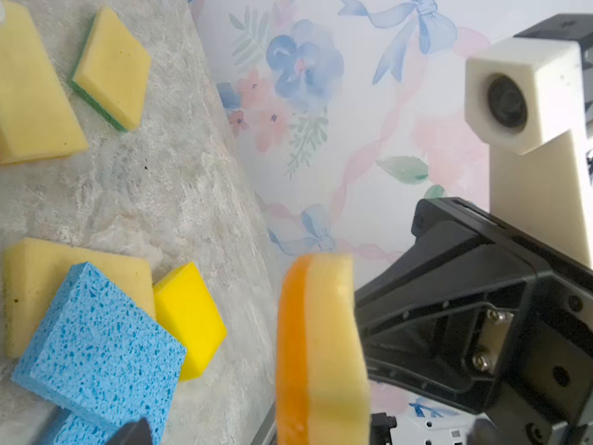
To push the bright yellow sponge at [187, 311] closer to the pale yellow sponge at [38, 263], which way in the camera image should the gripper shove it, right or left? left
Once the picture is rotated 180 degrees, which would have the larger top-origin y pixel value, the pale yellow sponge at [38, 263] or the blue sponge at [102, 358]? the pale yellow sponge
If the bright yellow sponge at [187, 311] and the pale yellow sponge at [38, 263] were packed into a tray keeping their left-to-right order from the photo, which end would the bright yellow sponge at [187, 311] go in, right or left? right
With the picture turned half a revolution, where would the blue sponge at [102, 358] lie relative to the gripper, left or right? right
